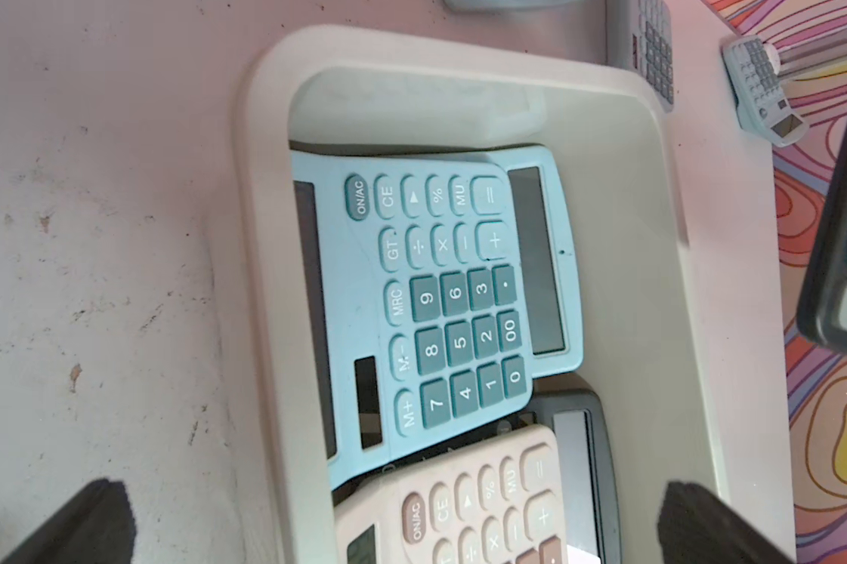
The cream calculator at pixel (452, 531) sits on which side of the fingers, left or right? right
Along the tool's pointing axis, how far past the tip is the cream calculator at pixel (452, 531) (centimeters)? 7.7 centimeters
